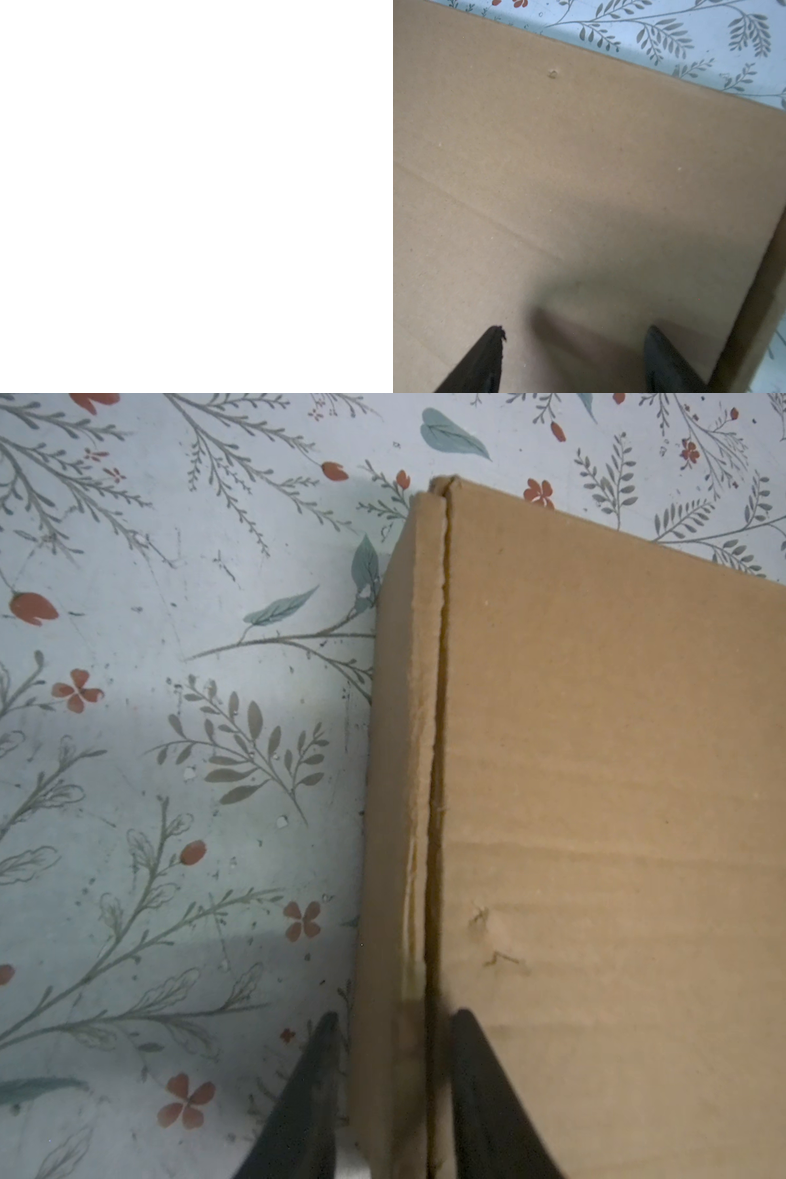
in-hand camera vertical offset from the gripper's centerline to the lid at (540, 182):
4.4 cm up
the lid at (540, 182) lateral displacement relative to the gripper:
1.4 cm to the left
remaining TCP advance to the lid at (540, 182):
4.6 cm
